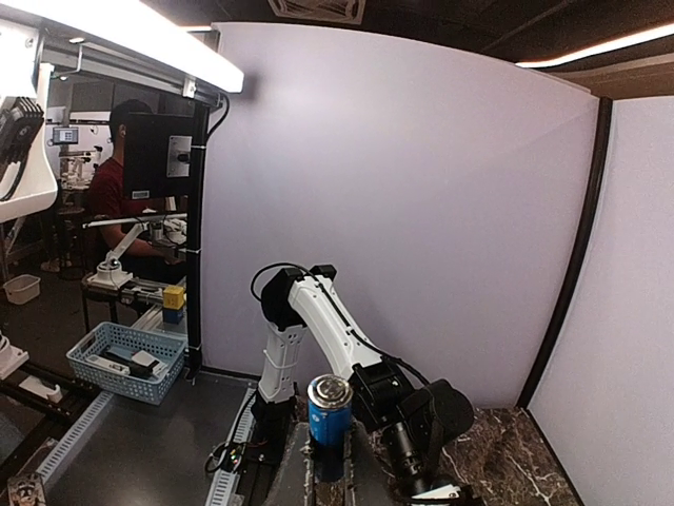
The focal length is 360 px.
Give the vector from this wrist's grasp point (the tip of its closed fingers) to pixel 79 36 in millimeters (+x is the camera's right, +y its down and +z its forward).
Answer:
(-246, -267, 160)

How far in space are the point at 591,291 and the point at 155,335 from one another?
121.3 centimetres

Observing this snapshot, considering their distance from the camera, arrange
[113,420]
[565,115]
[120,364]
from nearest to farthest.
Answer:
[113,420] → [565,115] → [120,364]

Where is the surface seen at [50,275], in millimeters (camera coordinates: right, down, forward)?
(-2726, 213, 2827)

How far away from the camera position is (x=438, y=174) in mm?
805

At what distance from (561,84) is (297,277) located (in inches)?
32.09

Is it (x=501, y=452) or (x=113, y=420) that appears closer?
(x=113, y=420)

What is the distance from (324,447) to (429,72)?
0.832 meters

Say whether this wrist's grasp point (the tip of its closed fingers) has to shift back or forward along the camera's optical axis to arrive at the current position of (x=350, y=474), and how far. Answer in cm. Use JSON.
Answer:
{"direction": "back", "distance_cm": 2.6}

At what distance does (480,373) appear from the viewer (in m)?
0.967

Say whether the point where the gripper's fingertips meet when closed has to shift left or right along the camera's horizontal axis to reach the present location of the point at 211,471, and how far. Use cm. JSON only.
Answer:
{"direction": "left", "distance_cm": 24.1}

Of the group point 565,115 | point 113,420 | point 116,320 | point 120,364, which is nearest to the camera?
point 113,420

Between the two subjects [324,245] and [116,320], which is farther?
[116,320]

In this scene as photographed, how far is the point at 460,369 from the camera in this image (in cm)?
96.2

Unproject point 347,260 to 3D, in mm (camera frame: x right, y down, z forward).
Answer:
(48, 17, 871)

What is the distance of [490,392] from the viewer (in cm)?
98.9

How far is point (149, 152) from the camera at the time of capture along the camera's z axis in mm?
836

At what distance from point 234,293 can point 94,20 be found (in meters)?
0.733

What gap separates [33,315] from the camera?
84.24 inches

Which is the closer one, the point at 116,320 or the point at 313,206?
the point at 313,206

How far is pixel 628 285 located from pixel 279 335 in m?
0.792

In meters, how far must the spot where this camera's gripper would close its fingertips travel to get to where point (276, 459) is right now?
0.723

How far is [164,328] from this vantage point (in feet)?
3.630

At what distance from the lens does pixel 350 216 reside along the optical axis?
839mm

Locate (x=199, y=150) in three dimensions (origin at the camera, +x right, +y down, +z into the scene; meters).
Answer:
(-0.297, -0.241, 0.782)

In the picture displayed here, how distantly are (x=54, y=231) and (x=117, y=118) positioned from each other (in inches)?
104.45

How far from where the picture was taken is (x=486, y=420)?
883mm
